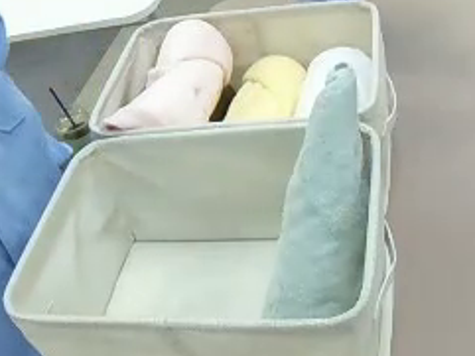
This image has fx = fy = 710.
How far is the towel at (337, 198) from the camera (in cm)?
56.4
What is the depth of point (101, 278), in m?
0.69
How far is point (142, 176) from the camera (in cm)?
69.1
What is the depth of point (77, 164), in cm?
66.1
